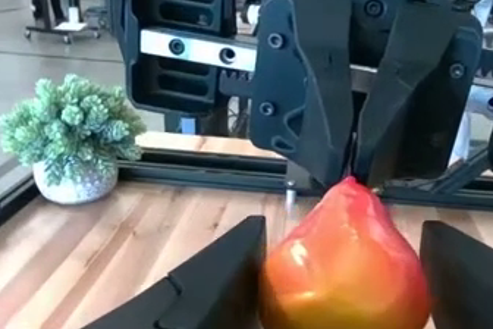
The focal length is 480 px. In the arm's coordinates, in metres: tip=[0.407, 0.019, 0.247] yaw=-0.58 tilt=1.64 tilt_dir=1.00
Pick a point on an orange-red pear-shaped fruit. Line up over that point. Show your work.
Orange-red pear-shaped fruit: at (344, 281)
Spot straight below the gripper: (346, 247)
Error right in the picture: about -0.003 m
Error up in the picture: about -0.025 m
Picture right, in the arm's axes = (cos(yaw), sin(yaw)) = (cos(-0.58), sin(-0.58)) = (0.836, -0.548)
Picture up, in the arm's axes = (-sin(yaw), cos(yaw)) = (0.548, 0.836)
Move = error right * picture right + error up * picture up = -0.003 * (0.836, -0.548) + (-0.025) * (0.548, 0.836) = (-0.016, -0.019) m
Target = tip + move = (0.407, 0.019) + (-0.016, -0.019) = (0.391, 0.000) m
Length of the move = sqrt((-0.016)^2 + (-0.019)^2) = 0.025 m
Lined up to begin with (within 0.02 m)? 0.025 >= 0.02, so no
